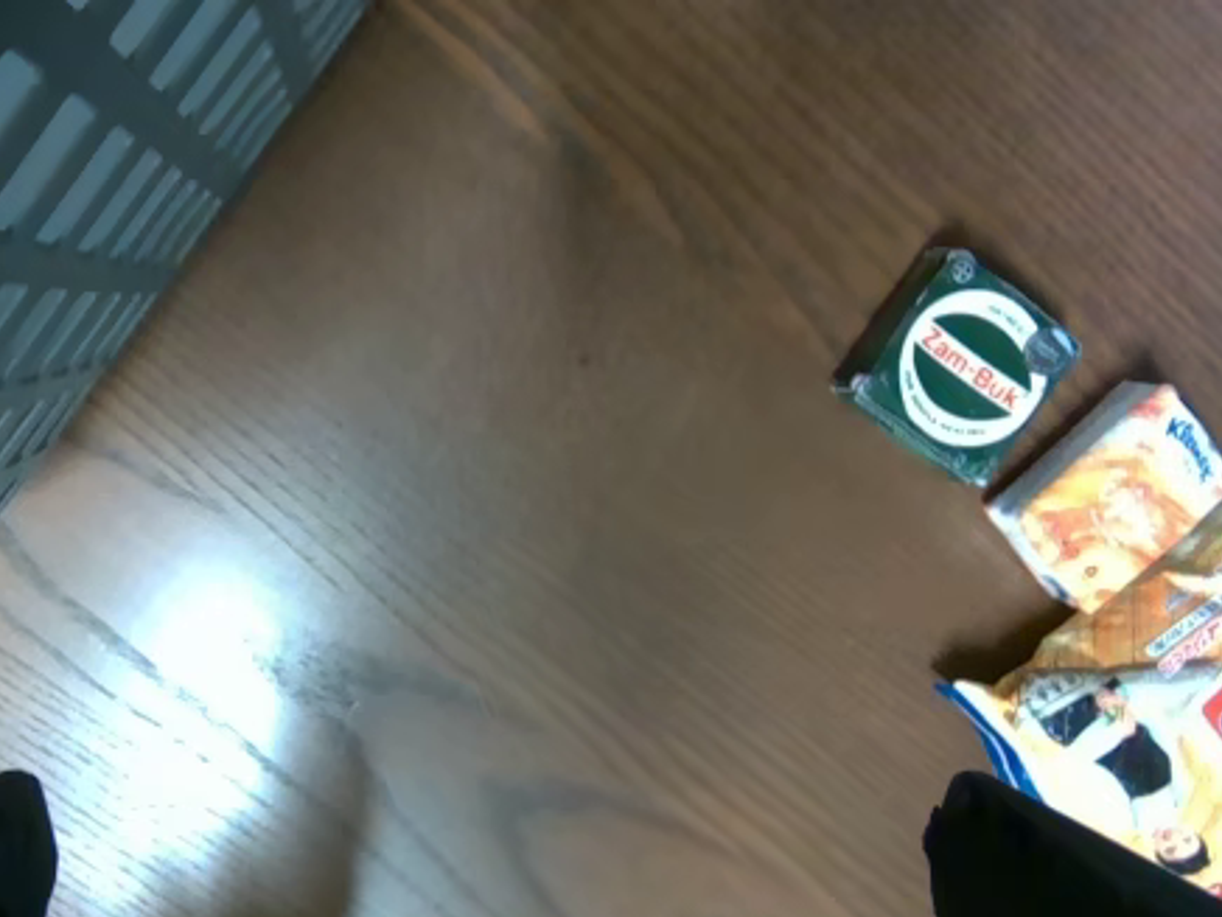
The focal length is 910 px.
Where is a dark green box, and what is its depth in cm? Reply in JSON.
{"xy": [959, 363], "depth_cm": 32.7}
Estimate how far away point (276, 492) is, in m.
0.35
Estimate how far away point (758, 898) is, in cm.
38.0
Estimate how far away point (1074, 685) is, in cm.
33.1
